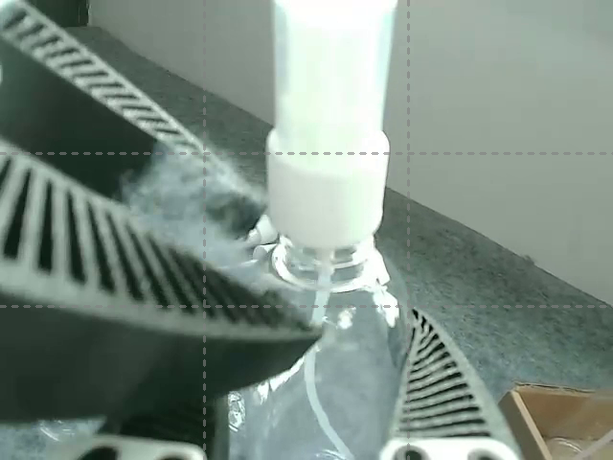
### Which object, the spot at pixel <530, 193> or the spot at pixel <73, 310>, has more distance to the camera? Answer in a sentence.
I think the spot at pixel <530, 193>.

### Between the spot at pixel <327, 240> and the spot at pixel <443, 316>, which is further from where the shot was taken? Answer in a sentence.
That would be the spot at pixel <443, 316>.

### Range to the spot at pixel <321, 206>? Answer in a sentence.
That's 8.1 cm.

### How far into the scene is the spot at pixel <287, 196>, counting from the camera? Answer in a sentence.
The camera is 8.4 cm from the spot at pixel <287, 196>.

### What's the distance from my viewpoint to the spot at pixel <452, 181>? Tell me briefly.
Roughly 45.6 cm from the viewpoint.

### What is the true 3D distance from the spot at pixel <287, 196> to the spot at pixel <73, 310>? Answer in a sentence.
The distance is about 4.6 cm.

